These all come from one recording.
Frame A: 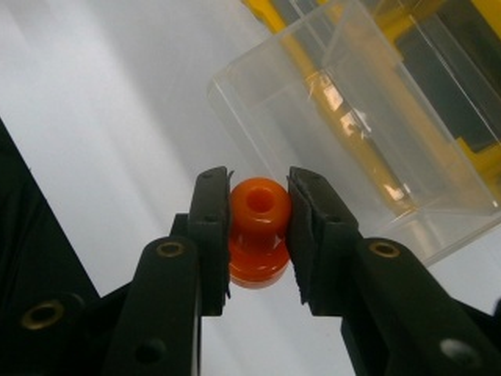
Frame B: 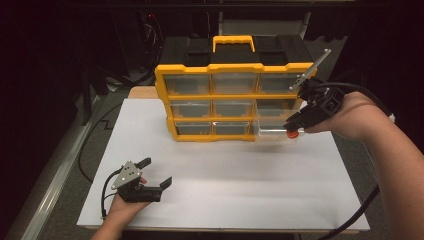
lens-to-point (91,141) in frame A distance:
0.342 m
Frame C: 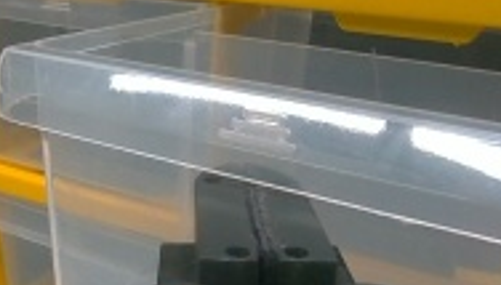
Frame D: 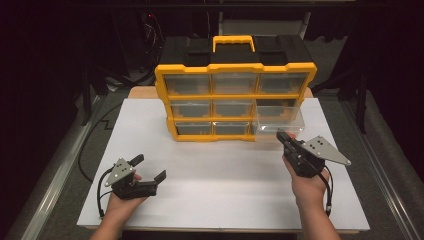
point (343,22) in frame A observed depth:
0.181 m
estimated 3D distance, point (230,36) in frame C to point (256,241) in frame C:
0.130 m
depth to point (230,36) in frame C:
0.208 m
